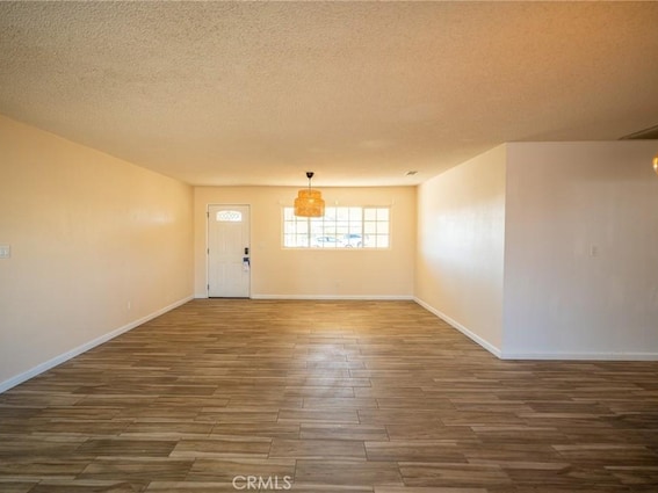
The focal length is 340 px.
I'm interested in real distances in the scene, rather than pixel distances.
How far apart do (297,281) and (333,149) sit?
4121mm

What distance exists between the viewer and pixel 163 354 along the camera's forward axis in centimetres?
405

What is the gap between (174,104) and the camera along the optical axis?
2767 millimetres

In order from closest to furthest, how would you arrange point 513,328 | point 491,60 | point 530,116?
1. point 491,60
2. point 530,116
3. point 513,328

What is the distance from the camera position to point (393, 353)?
4.22m

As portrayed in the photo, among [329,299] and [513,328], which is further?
[329,299]

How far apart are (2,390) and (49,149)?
239cm

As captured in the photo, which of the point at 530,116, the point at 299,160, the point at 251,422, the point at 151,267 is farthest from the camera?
the point at 151,267

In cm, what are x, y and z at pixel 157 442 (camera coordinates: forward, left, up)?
(232, 118, -135)

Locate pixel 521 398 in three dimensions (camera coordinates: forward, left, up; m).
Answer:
(3.11, -1.69, -1.34)

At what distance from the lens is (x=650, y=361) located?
407 centimetres

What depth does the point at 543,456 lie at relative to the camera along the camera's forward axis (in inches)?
90.4

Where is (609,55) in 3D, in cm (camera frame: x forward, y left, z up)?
(212, -167, 114)

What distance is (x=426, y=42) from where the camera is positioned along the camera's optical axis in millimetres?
1932

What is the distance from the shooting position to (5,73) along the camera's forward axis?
7.25ft

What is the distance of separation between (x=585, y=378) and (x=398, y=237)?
4.57m

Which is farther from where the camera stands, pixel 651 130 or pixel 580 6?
pixel 651 130

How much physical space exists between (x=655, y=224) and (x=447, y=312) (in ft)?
9.24

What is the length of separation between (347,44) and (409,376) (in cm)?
300

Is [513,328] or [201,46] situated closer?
[201,46]

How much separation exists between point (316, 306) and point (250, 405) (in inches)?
162

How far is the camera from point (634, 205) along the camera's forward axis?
407 cm

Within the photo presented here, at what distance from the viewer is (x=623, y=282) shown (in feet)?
13.3
